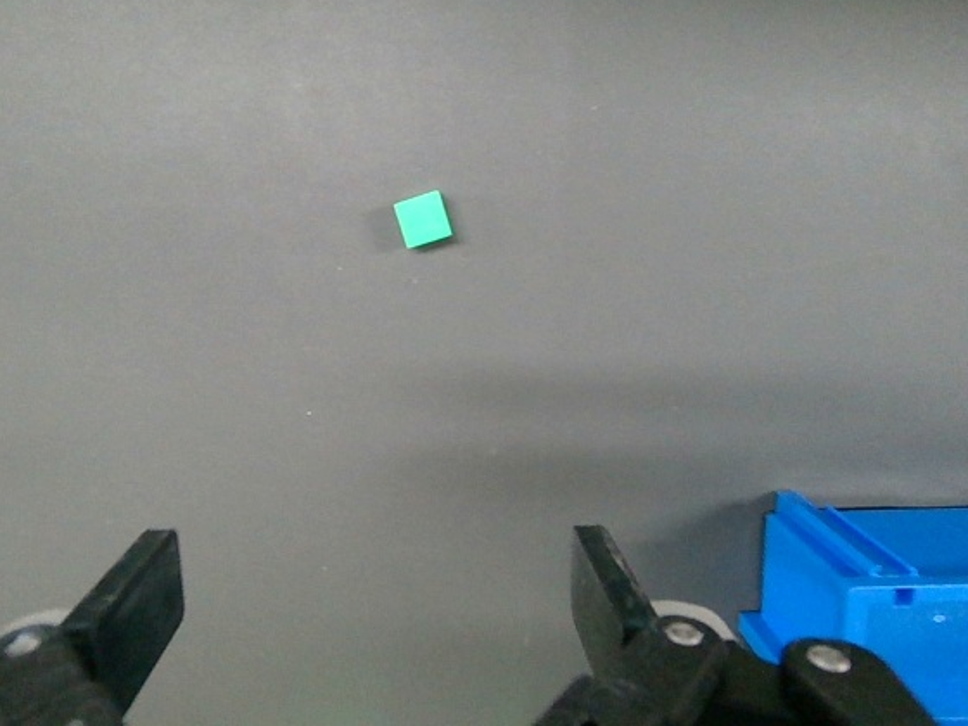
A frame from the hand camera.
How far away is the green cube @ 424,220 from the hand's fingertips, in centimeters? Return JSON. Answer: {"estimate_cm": 37.8}
